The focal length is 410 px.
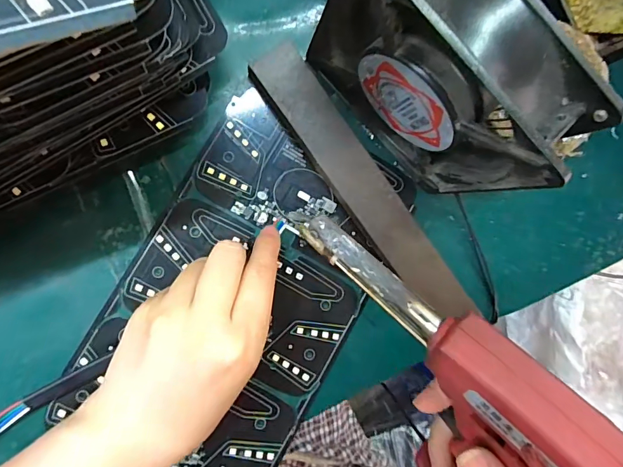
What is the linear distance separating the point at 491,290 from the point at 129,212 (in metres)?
0.233

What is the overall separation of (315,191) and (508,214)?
134mm

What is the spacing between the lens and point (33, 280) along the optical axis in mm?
237

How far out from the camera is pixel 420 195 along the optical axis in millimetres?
266

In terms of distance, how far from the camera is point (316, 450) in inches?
14.67

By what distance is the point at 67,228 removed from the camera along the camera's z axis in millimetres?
237

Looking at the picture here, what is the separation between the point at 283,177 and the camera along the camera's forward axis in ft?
0.826

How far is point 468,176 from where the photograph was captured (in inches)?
8.73

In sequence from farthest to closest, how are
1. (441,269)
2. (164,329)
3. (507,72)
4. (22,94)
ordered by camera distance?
(441,269)
(164,329)
(507,72)
(22,94)

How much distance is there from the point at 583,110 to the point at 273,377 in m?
0.215

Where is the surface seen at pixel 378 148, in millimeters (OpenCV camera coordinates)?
(44, -57, 260)

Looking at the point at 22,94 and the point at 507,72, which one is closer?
the point at 22,94

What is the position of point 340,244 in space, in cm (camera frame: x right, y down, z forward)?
(1.5, 0.5, 21.2)

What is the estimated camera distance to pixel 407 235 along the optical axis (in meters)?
0.251

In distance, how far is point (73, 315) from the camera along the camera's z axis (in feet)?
0.786

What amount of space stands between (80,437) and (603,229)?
33.8cm

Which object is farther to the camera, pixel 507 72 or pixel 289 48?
pixel 289 48

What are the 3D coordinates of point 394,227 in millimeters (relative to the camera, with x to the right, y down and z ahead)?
(50, -5, 249)

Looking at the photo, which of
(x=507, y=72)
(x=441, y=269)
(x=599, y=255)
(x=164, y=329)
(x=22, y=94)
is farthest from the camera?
(x=599, y=255)

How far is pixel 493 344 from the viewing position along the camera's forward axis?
0.180 m

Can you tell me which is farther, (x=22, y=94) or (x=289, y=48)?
(x=289, y=48)

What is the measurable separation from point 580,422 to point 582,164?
0.611ft

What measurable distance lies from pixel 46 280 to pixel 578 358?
618 millimetres
